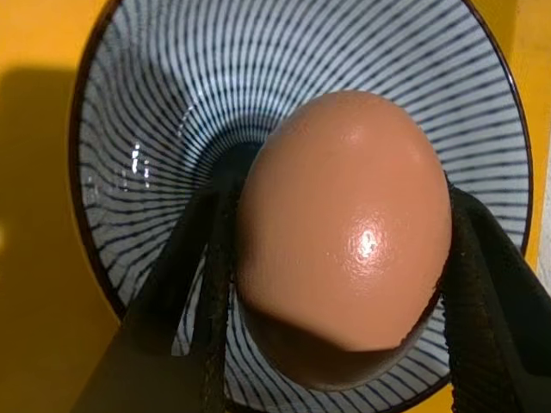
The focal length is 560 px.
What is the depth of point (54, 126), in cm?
15.2
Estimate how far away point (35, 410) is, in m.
0.145
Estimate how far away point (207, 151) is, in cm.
16.0
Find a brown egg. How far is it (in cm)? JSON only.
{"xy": [344, 225], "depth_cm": 10.1}
